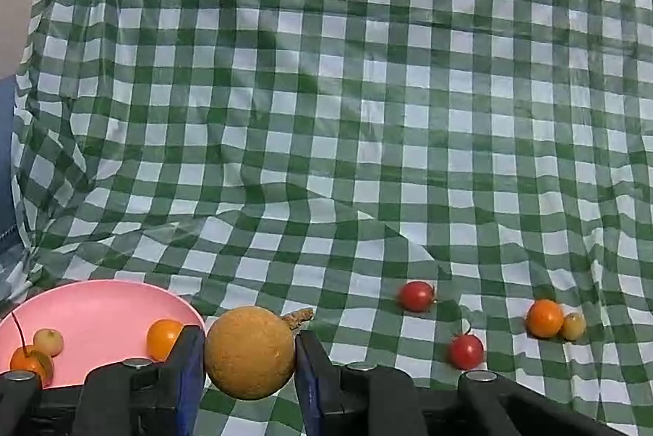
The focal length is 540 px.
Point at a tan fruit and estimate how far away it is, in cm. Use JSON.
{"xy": [250, 353], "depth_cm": 13.0}
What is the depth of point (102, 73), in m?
0.743
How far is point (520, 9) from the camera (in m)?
0.665
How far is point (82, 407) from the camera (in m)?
0.080
